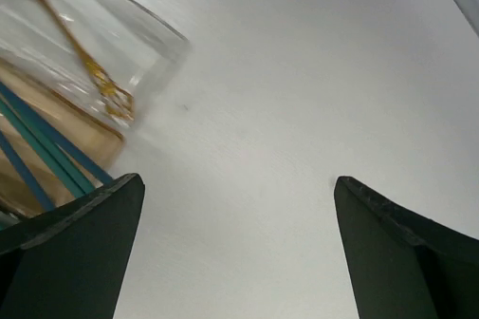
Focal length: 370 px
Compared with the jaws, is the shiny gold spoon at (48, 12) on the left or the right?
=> I'm going with left.
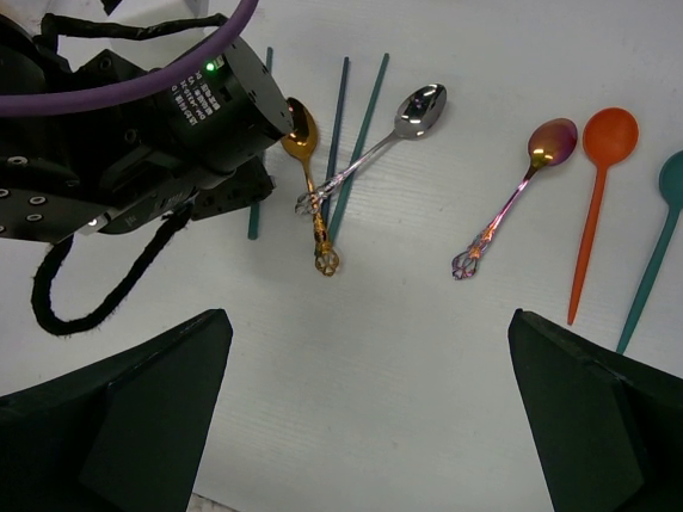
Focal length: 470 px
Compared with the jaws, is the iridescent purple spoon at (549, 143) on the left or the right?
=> I'm going with right.
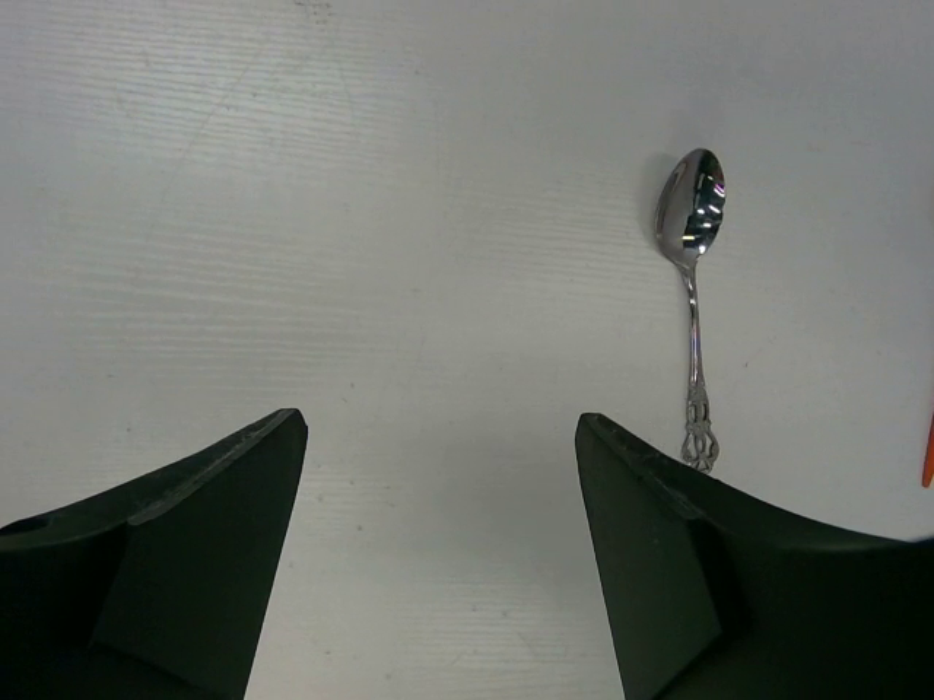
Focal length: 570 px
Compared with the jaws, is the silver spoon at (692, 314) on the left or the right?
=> I'm going with right.
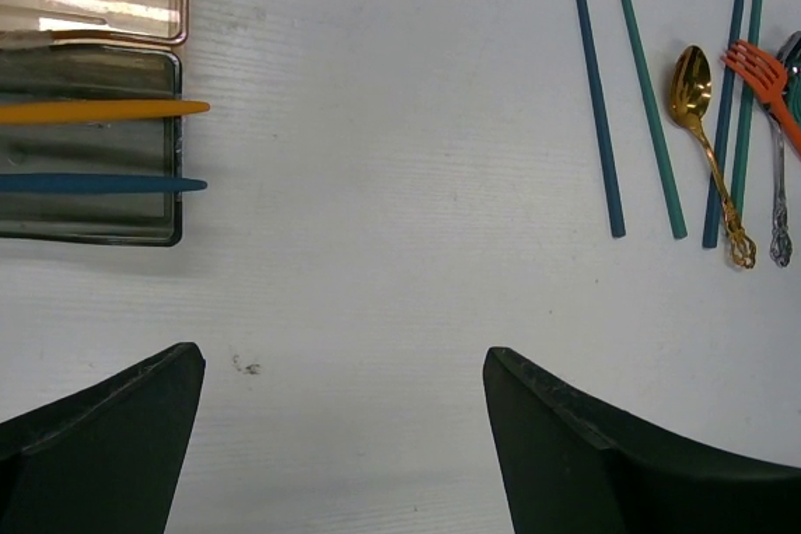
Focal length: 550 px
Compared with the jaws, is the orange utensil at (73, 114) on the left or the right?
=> I'm going with left.
